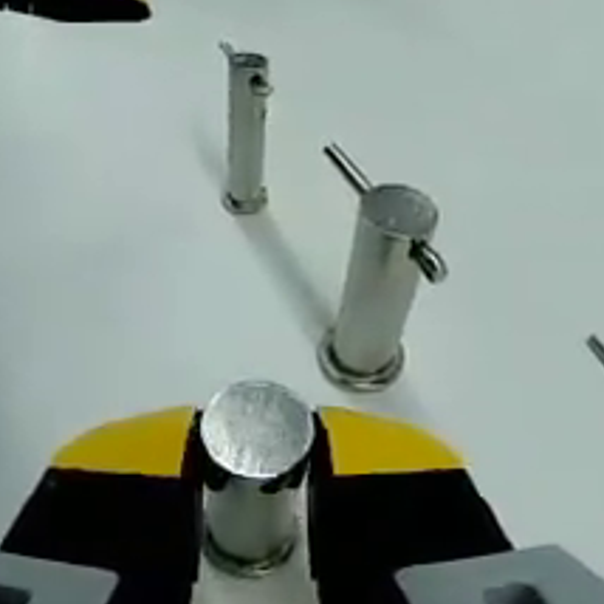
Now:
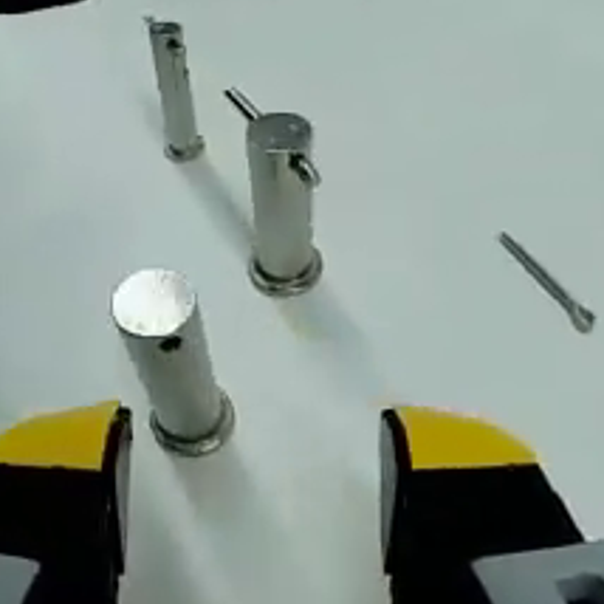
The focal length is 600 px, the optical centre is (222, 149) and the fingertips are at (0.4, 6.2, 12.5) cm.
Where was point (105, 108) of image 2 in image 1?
[158, 143]
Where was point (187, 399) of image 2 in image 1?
[264, 529]
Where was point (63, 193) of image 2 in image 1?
[111, 235]
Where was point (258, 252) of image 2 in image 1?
[335, 338]
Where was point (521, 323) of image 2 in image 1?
out of view
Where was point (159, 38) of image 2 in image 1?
[240, 71]
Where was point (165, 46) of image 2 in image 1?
[246, 82]
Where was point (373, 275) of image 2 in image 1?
[457, 372]
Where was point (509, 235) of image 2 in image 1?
[598, 339]
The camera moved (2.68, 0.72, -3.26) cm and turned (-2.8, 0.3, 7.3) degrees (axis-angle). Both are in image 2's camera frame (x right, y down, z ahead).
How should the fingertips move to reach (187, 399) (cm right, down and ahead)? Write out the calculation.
Match in image 1: (264, 529)
Lens distortion: too large to triangulate
Estimated depth ≈ 14.3 cm
Right of the camera ≈ -0.9 cm
Down from the camera ≈ 6.4 cm
From the fingertips = (right, down, depth) − fingertips = (-0.9, 6.4, 14.3) − (0.4, 6.2, 12.5) = (-1.3, 0.2, 1.8) cm
Would closing now pinch that exact spot? no
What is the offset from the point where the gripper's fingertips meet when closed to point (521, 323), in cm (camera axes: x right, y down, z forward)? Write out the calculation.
Match in image 1: out of view, so can't triangulate
Estimated depth ≈ 18.0 cm
Right of the camera ≈ 10.2 cm
Down from the camera ≈ 5.9 cm
From the fingertips = (right, down, depth) − fingertips = (10.2, 5.9, 18.0) − (0.4, 6.2, 12.5) = (9.8, -0.3, 5.5) cm
Would closing now pinch that exact spot? no
